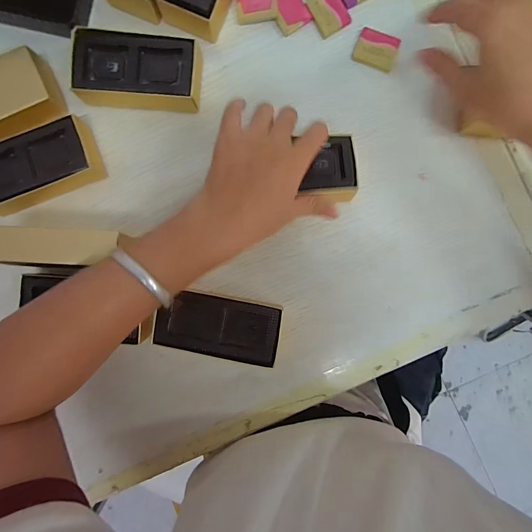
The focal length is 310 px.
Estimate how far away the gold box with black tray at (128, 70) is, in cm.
30.2
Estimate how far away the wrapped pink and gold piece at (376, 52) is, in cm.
30.7
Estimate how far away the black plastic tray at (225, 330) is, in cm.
30.2
